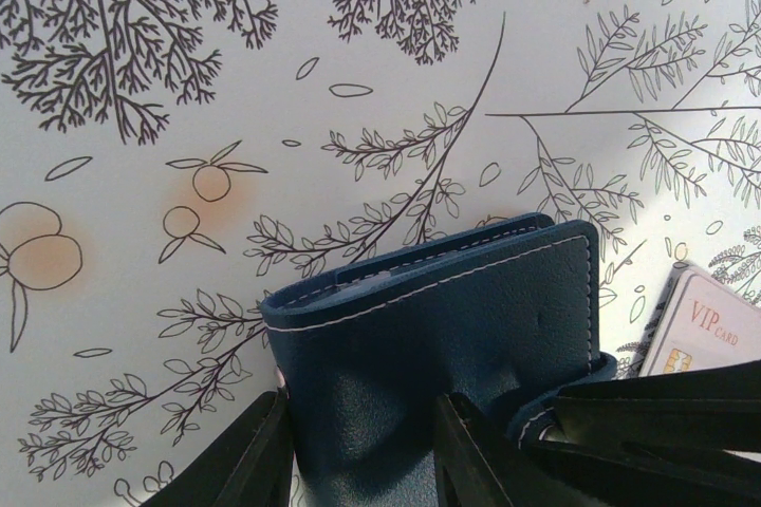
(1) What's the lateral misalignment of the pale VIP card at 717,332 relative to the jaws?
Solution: Right by 11.7 cm.
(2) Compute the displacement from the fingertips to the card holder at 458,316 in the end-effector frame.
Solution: Right by 1.8 cm, up by 2.2 cm, forward by 0.5 cm.
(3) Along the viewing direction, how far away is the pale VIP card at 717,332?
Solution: 15.0 cm.
